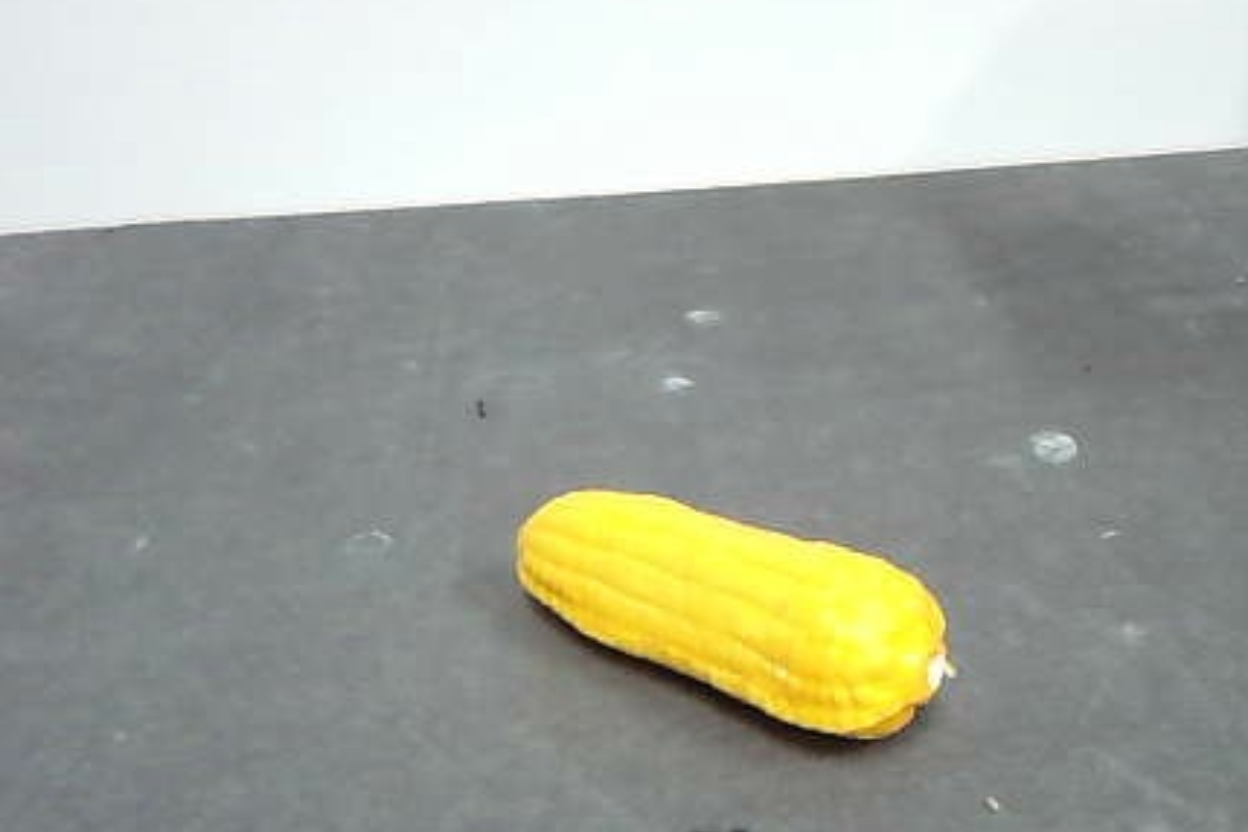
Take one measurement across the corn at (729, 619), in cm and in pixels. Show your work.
Physical size ≈ 4.2 cm
Opposite edges: (711, 685), (756, 529)
Size in the image = √((756 - 711)² + (685 - 529)²) = 162 px
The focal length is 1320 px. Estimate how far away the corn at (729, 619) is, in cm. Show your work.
Depth = focal length × physical size / size in the image = 1320 × 4.2 / 162 = 34.2 cm
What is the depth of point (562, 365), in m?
0.535
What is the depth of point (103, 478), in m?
0.465
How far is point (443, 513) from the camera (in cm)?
43.4
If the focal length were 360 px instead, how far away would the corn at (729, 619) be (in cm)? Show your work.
Depth = focal length × physical size / size in the image = 360 × 4.2 / 162 = 9.3 cm
